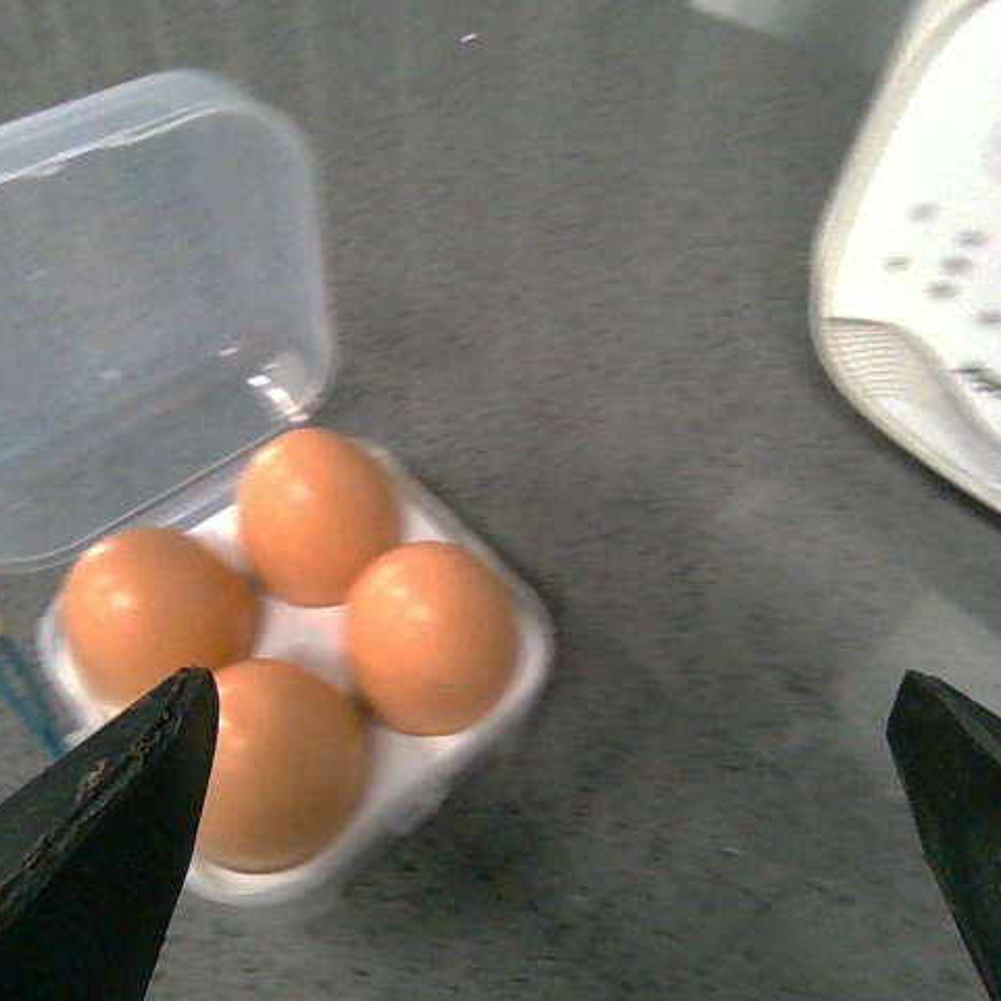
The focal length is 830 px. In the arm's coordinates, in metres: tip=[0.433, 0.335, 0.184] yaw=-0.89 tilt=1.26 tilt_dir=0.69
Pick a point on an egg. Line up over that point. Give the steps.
Egg: pixel (315, 501)
Where the gripper would land: (512, 966)
Gap right in the picture ≈ -0.048 m
Gap up in the picture ≈ 0.089 m
Picture right, in the arm's axes = (cos(yaw), sin(yaw)) = (cos(-0.89), sin(-0.89)) = (0.629, -0.777)
Picture up, in the arm's axes = (-sin(yaw), cos(yaw)) = (0.777, 0.629)
Move = gap right × picture right + gap up × picture up = -0.048 × (0.629, -0.777) + 0.089 × (0.777, 0.629) = (0.039, 0.093) m
New position = tip + move = (0.433, 0.335) + (0.039, 0.093) = (0.472, 0.428) m
Distance to move = √(0.039² + 0.093²) = 0.101 m
Lined up already (within 0.02 m)? 0.101 ≥ 0.02, so no
